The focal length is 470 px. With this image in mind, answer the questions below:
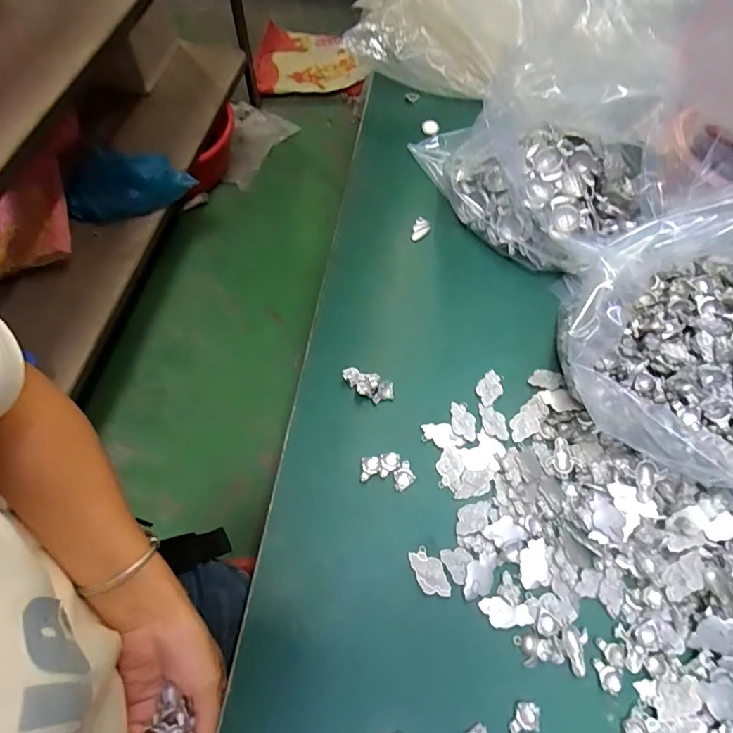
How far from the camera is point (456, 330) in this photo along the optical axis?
1.545 feet

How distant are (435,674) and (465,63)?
0.649 meters

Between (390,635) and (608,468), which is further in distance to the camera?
(608,468)

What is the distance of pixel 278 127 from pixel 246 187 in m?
0.219

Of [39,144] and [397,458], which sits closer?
[397,458]

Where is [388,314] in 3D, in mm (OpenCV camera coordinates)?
(22, -52, 476)

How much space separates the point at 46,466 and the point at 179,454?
812mm

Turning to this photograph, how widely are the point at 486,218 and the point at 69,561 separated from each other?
1.578 feet

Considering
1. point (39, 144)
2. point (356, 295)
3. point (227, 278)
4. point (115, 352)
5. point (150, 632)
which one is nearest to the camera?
point (150, 632)

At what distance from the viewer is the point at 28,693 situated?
18.1 centimetres

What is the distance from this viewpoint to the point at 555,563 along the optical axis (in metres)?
0.365

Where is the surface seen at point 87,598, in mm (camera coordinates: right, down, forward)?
(-198, 165, 333)

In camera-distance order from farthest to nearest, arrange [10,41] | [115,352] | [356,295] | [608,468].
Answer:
[115,352] > [10,41] > [356,295] > [608,468]

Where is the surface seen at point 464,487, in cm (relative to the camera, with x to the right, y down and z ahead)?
(8.2, 10.1, 39.1)

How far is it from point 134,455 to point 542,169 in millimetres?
1017

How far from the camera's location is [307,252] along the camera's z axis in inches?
56.52

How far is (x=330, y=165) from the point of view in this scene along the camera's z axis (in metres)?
1.480

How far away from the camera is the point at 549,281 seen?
19.71 inches

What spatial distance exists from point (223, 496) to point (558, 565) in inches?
32.00

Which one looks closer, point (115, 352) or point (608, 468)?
point (608, 468)

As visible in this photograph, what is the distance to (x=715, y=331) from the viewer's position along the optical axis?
13.90 inches

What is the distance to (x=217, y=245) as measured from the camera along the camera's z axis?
141.9cm

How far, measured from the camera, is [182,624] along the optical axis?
0.338 metres
